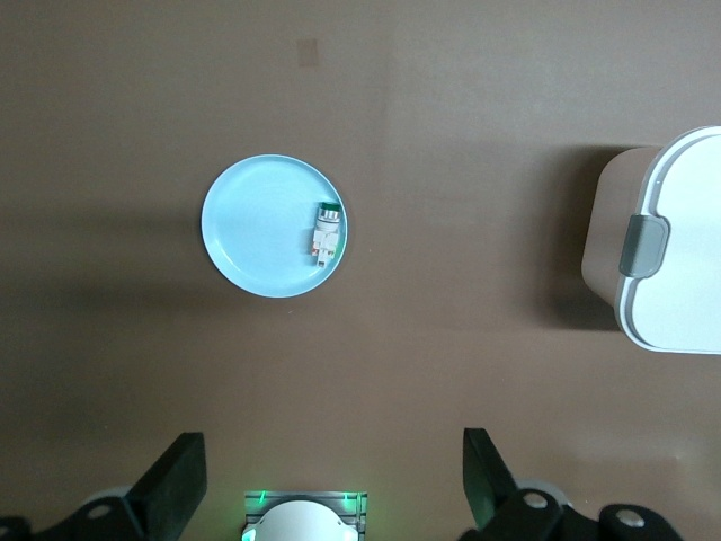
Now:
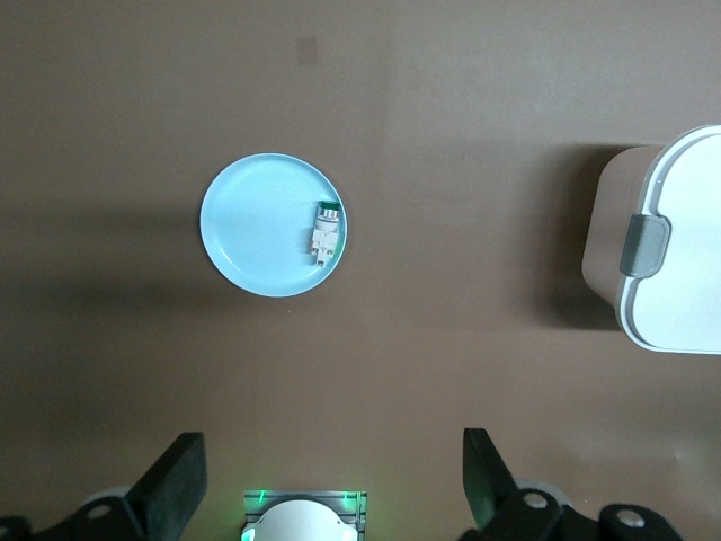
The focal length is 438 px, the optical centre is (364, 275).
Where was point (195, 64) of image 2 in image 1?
[196, 66]
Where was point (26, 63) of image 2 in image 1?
[29, 65]
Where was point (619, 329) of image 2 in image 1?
[618, 330]
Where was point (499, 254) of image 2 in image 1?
[499, 254]
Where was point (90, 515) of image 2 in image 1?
on the gripper
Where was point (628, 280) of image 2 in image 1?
[627, 280]
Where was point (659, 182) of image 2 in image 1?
[658, 182]
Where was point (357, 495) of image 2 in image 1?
[358, 495]
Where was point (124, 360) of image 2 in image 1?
[125, 360]
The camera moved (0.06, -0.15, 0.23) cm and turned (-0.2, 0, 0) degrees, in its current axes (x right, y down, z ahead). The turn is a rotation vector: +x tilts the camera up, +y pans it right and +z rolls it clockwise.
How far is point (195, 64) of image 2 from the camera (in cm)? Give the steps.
Match in image 1: (196, 66)
Lens distortion: small
Without the rotation = (196, 66) rotated by (0.2, 0, 0) degrees = (196, 64)
Shift in x = 196 - 195 = 1 px, too small to triangulate
Estimated depth ≈ 51.0 cm
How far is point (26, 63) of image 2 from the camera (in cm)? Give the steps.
Match in image 1: (29, 65)
Lens distortion: small
Without the rotation = (29, 65) rotated by (0.2, 0, 0) degrees = (28, 63)
Shift in x = 28 - 26 = 2 px, too small to triangulate
Estimated depth ≈ 50.3 cm
